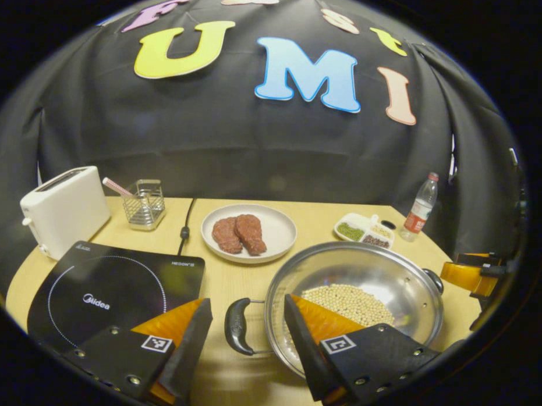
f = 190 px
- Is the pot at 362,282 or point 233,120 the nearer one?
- The pot at 362,282 sits closer.
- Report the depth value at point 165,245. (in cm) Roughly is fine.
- It's 36 cm away.
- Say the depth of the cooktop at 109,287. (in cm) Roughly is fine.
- I'd say 16 cm.
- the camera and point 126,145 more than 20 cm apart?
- yes
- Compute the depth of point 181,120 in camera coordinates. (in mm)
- Close to 479 mm.
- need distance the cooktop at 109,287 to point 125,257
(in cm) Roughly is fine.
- About 7 cm apart.
